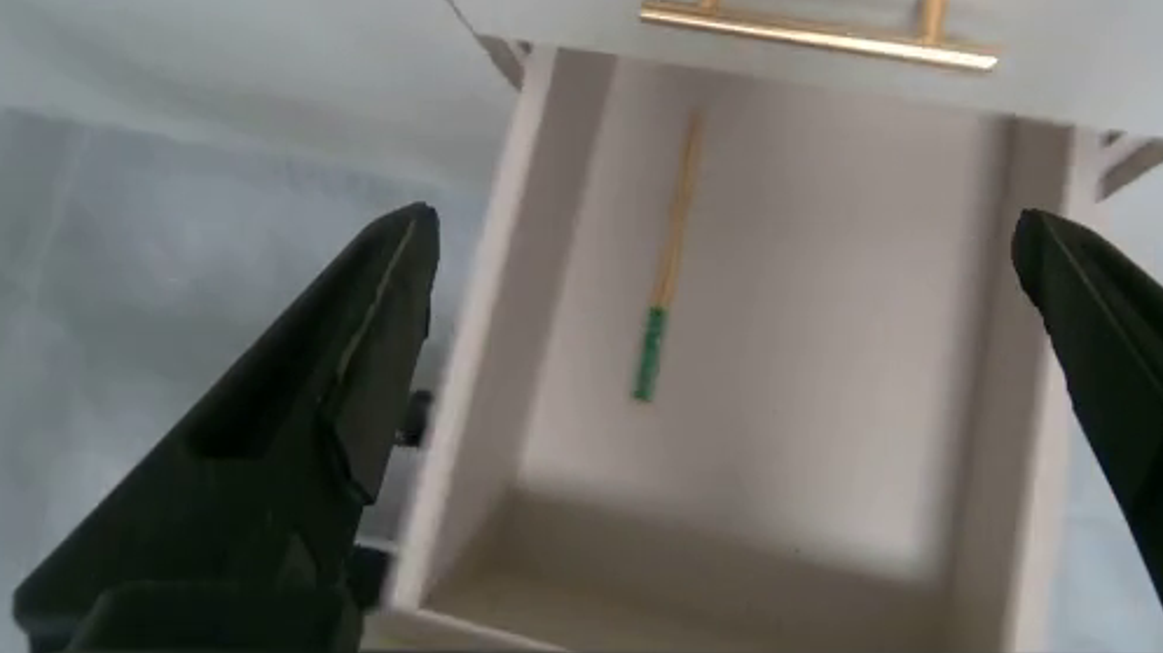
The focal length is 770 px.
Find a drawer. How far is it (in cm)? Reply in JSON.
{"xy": [841, 345], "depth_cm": 58.5}
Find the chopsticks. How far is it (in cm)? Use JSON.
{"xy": [668, 263], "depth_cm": 59.9}
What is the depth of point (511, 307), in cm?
50.4
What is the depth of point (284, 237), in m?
1.032
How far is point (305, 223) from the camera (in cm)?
103.3
